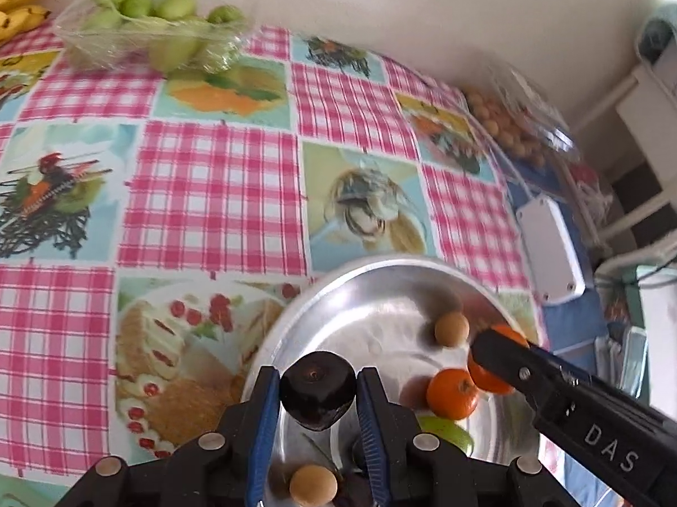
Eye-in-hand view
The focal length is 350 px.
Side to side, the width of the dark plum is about 28 mm.
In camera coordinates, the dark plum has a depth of 115 mm.
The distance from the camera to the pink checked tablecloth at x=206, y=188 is 223 mm.
